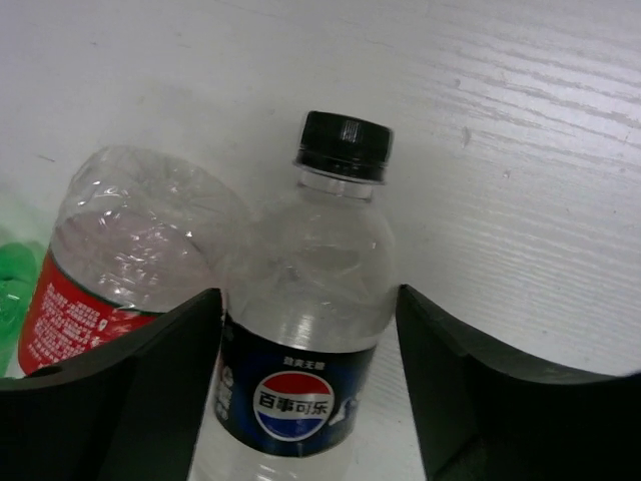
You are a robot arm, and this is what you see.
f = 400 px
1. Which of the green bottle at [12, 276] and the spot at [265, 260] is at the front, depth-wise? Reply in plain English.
Of the green bottle at [12, 276] and the spot at [265, 260], the shallower in depth is the spot at [265, 260].
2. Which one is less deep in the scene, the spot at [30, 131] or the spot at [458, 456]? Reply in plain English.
Looking at the spot at [30, 131] and the spot at [458, 456], what sits nearer the lens is the spot at [458, 456].
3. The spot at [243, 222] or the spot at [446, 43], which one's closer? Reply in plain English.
Of the spot at [446, 43] and the spot at [243, 222], the camera is closer to the spot at [446, 43].
